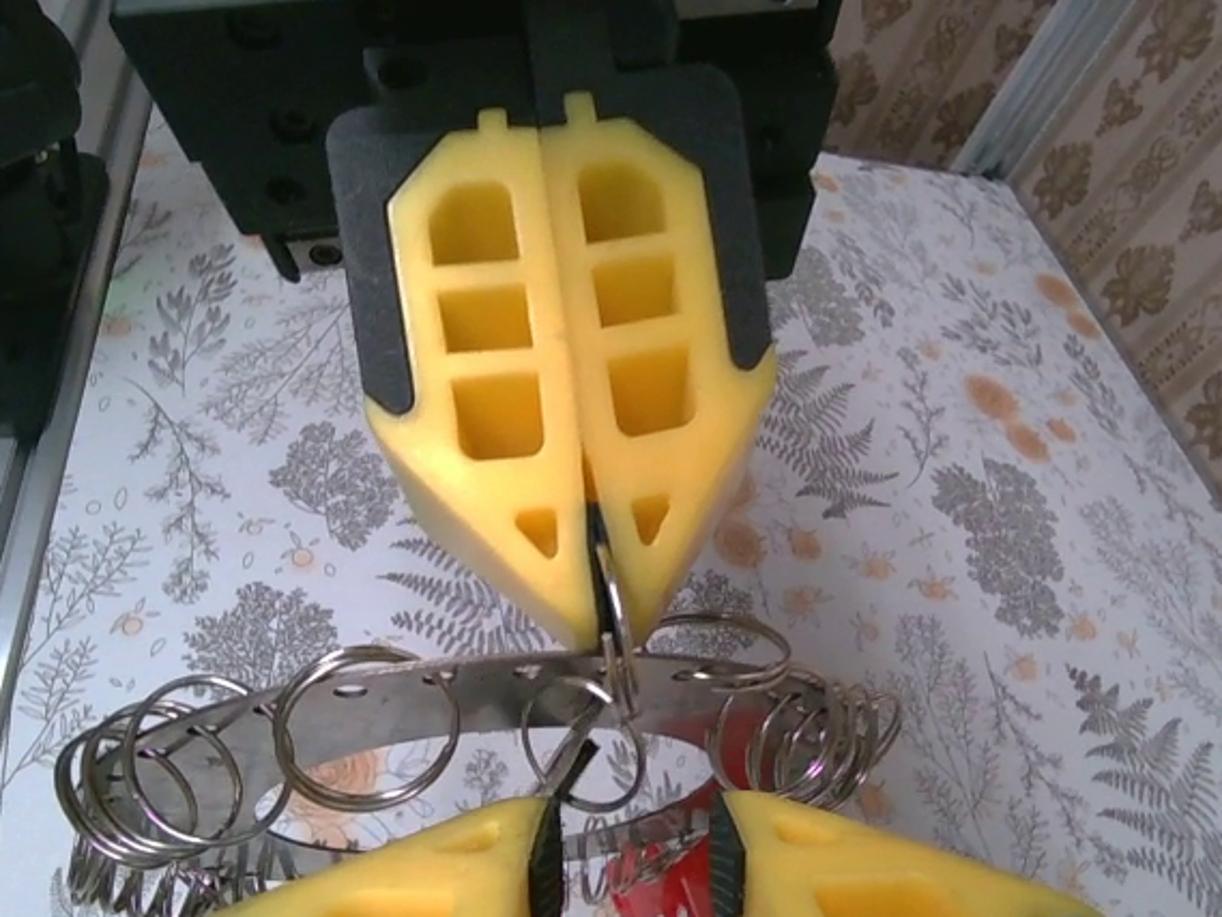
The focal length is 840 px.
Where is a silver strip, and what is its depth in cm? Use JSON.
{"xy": [1038, 76], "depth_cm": 76.3}
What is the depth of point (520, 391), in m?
0.103
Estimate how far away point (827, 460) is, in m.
0.504
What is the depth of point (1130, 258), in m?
0.704
